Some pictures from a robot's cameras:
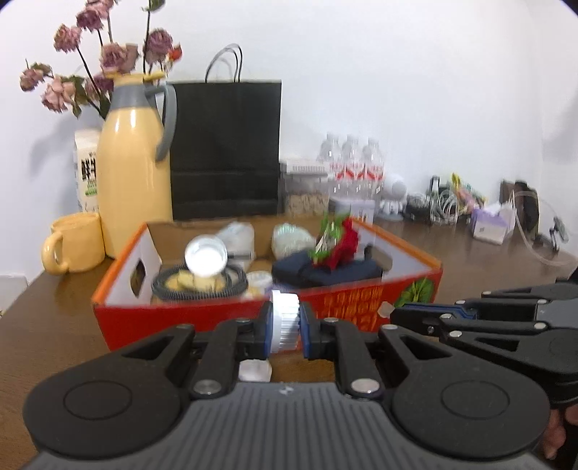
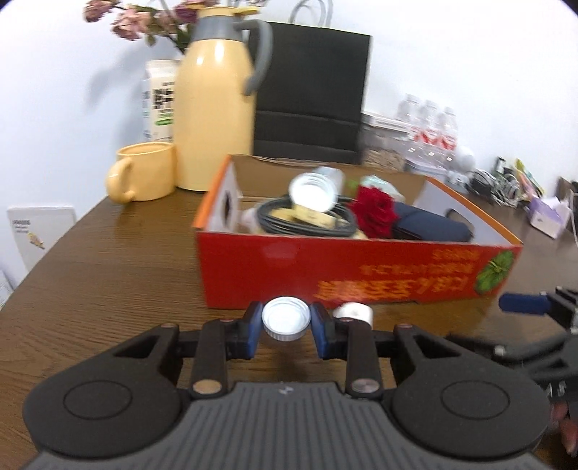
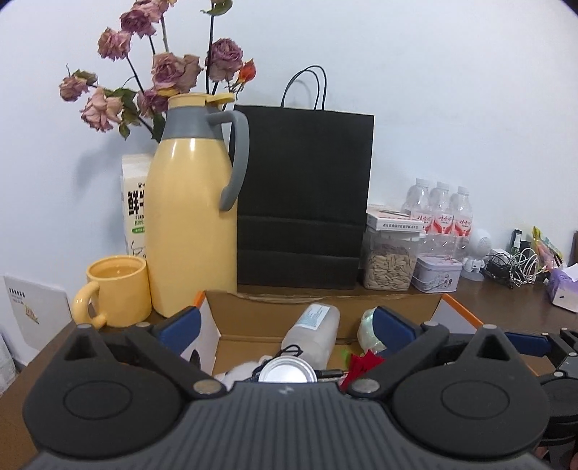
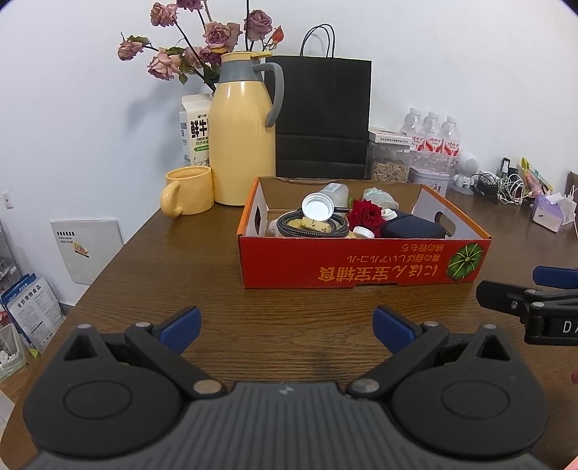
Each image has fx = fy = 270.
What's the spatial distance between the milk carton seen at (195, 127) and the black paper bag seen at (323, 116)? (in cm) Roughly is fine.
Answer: about 30 cm
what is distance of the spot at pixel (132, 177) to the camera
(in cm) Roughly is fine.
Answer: about 77 cm
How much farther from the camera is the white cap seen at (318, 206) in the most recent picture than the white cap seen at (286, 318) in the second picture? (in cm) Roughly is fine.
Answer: 21 cm
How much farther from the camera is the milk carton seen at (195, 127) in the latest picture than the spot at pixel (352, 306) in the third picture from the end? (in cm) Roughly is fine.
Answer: 33 cm
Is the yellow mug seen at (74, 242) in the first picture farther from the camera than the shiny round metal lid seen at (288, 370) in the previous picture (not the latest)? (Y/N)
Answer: Y
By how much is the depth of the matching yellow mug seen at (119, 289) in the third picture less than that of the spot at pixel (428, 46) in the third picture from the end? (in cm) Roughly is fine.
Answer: 20 cm
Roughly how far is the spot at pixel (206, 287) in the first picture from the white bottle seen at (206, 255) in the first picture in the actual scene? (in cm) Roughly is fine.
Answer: about 6 cm
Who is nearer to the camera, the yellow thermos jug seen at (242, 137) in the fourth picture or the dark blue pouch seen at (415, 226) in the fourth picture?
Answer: the dark blue pouch
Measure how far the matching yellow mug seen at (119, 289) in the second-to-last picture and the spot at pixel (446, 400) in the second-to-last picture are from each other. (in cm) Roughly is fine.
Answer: about 36 cm
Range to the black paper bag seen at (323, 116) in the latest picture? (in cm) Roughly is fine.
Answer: about 58 cm
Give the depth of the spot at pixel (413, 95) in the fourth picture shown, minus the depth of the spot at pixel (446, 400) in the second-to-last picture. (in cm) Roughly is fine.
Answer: 59 cm
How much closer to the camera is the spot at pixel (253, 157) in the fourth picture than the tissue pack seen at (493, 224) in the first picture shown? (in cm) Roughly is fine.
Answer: 9 cm
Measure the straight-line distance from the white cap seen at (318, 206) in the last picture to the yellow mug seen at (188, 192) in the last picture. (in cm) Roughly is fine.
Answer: about 26 cm
